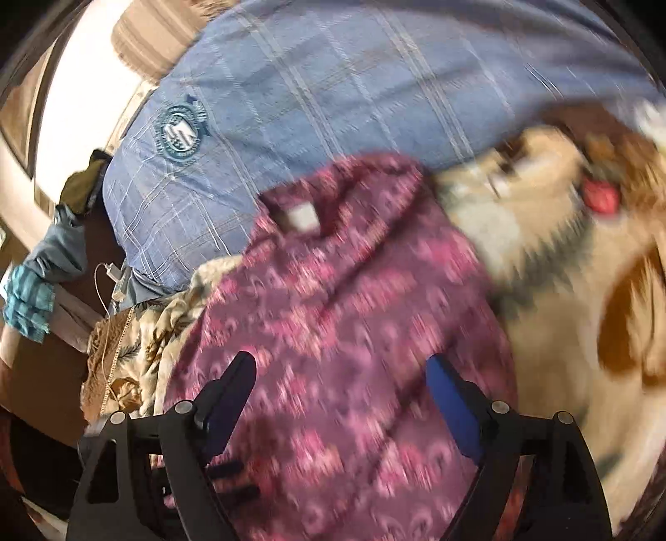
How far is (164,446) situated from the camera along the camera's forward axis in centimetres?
5.1

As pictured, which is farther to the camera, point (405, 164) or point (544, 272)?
point (405, 164)

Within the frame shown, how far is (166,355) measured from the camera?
0.389 m

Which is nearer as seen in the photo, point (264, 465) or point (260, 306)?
point (264, 465)

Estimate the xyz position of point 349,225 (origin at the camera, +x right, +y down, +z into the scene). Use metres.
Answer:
(0.015, -0.073, 0.312)

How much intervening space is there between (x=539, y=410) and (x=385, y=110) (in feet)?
1.113

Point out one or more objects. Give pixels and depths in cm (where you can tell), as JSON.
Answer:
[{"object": "blue checked pillow", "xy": [333, 91], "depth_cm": 25.7}, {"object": "white cable", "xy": [95, 276]}]

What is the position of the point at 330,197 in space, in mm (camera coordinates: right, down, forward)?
(-9, -107, 305)

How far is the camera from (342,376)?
0.210 m

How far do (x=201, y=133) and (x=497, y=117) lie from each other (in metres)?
0.434

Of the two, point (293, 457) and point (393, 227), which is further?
point (393, 227)

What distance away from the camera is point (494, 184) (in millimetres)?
234

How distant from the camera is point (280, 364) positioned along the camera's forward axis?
0.932ft

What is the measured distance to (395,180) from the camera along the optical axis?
284 mm

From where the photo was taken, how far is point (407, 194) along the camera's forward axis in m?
0.270

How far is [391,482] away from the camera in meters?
0.149

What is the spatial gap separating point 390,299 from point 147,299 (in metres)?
0.662

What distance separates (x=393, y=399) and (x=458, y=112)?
30.2 centimetres
